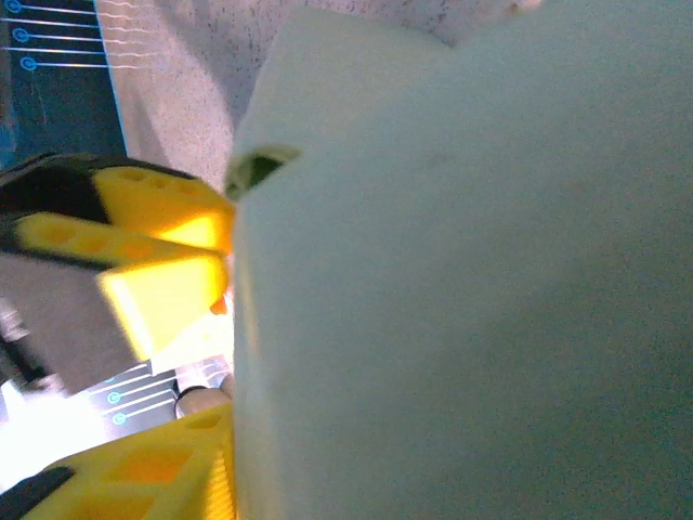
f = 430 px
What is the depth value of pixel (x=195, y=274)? 14.0 centimetres
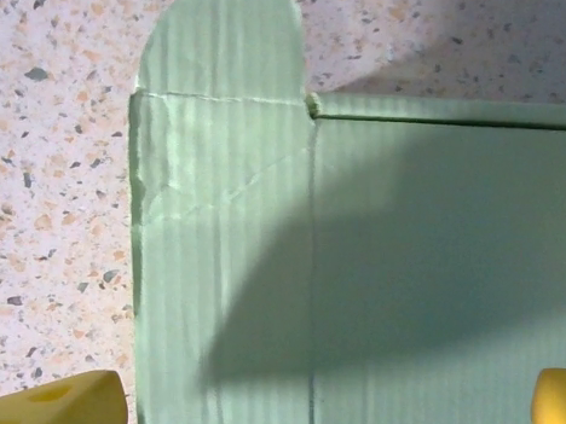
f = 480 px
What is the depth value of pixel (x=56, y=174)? 13.6 centimetres
